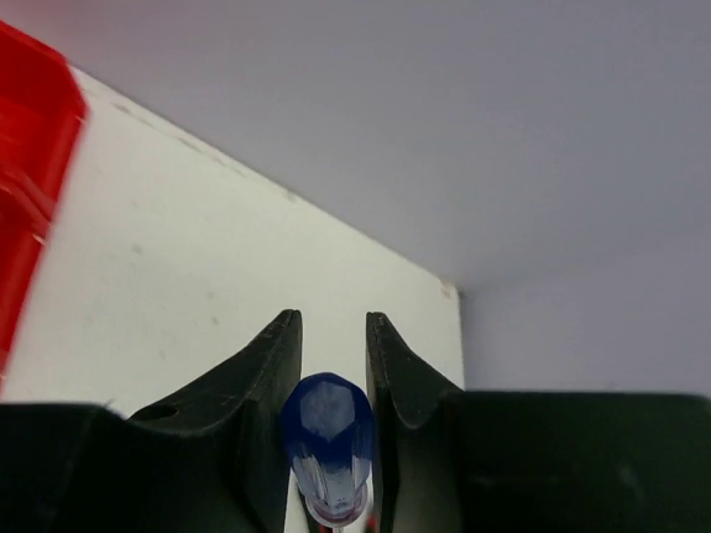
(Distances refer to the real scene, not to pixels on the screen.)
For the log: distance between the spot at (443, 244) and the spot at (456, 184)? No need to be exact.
0.16 m
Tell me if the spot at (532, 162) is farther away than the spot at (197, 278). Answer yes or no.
Yes
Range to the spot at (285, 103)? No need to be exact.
Estimated at 0.52 m.
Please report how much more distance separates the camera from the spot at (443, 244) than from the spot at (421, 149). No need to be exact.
Close to 0.20 m.
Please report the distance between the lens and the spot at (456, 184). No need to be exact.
About 0.64 m from the camera.
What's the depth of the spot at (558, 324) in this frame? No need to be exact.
Close to 0.81 m.
